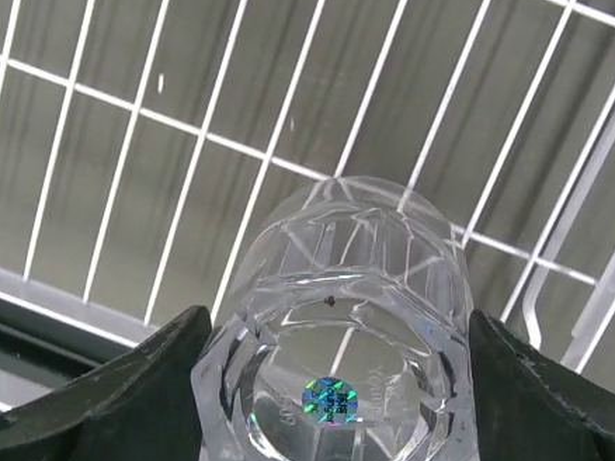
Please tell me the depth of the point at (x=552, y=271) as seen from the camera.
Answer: 0.230 m, roughly.
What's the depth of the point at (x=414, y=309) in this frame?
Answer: Looks like 0.119 m.
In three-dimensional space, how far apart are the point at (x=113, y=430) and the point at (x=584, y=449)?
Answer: About 0.064 m.
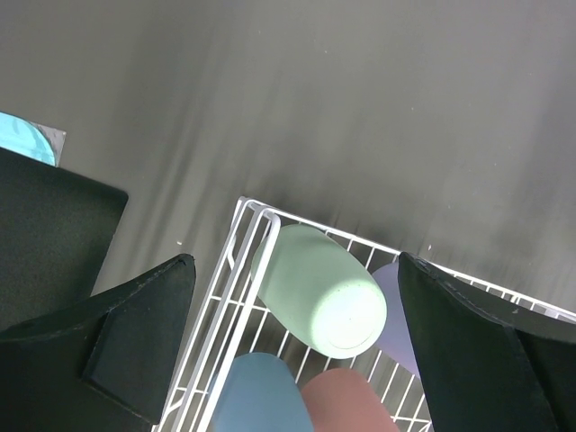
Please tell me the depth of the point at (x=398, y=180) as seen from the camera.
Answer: 0.379 m, roughly.
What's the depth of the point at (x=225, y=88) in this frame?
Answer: Looks like 0.309 m.
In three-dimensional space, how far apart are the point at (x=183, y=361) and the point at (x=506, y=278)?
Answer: About 0.405 m.
